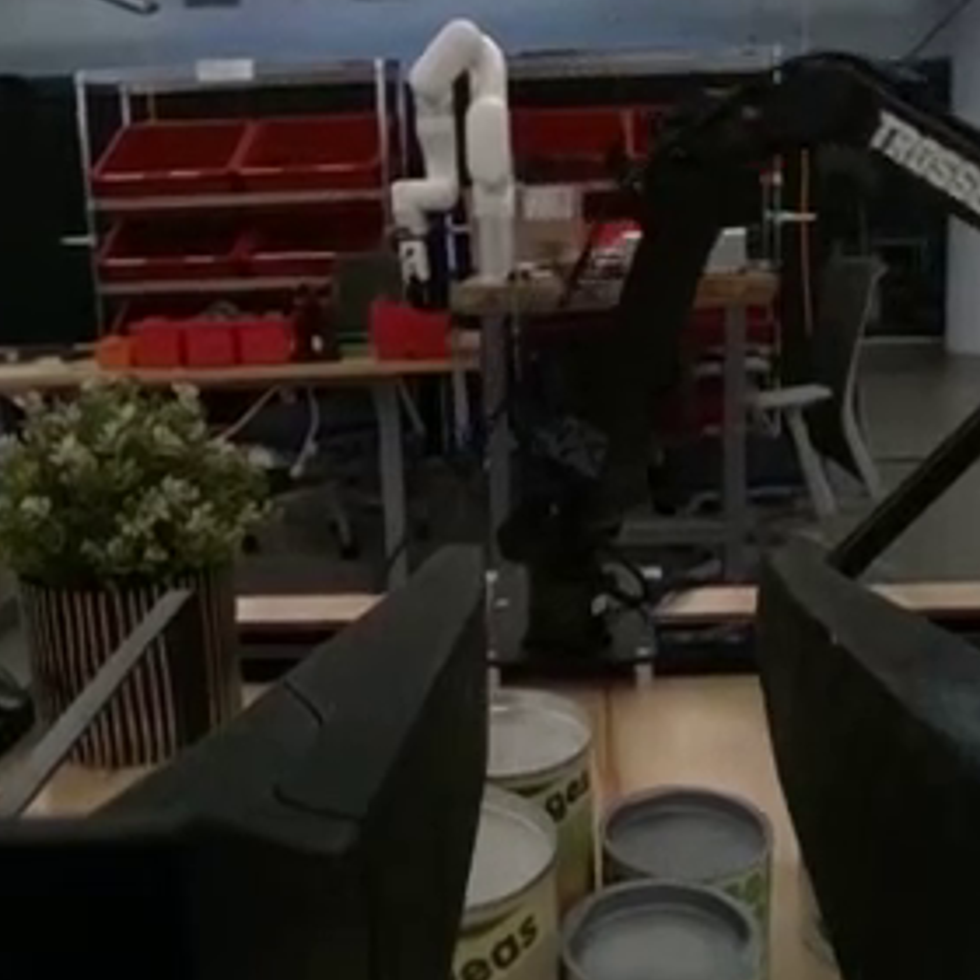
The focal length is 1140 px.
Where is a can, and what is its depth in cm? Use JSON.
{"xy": [663, 943], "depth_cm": 38.9}
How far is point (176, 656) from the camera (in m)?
0.706
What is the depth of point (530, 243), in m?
2.880
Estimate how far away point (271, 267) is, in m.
3.599
